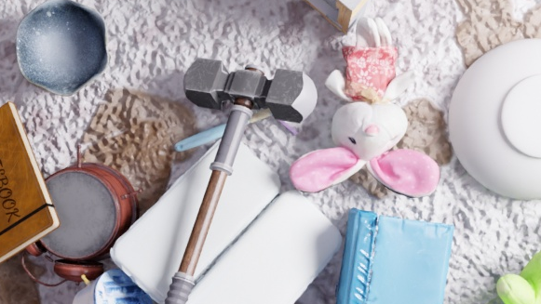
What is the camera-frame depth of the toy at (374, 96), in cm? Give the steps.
Opposite edges: (379, 19), (379, 181)
True span parallel to the image plane ≈ 17.6 cm
Span in the image = 181 − 19 = 162 px
Focal length ≈ 850 px
Distance from the camera = focal length × true span / span in the image = 850 × 17.6 / 162 = 92.3 cm
